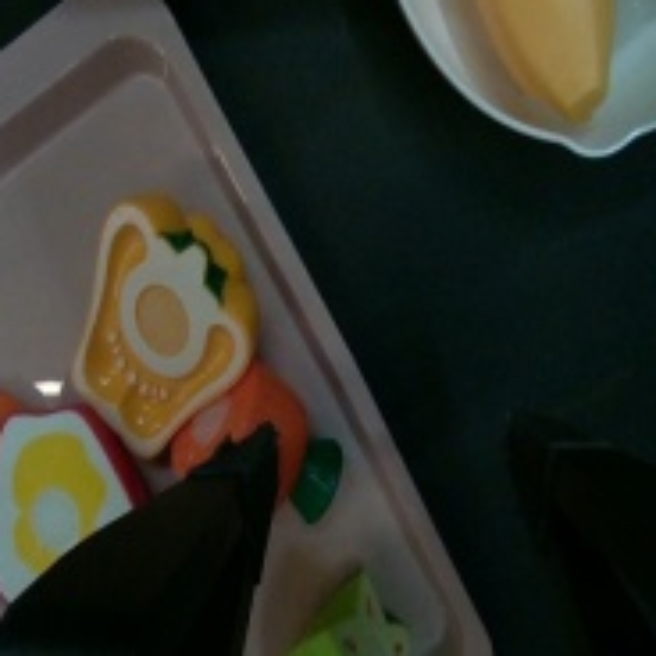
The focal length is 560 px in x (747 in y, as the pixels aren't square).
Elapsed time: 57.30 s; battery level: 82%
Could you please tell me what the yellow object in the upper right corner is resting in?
A white bowl
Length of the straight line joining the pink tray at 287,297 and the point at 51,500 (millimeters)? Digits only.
86
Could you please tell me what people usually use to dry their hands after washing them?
A towel
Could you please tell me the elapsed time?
57.30 s
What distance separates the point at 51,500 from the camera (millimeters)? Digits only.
175
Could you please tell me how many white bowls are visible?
One
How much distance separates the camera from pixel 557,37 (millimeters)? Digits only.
128
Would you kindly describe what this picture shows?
A dim view from above of a pale tray holding colourful toy food pieces, with a white bowl containing a yellow item on a dark surface and dark gripper fingers at the bottom.
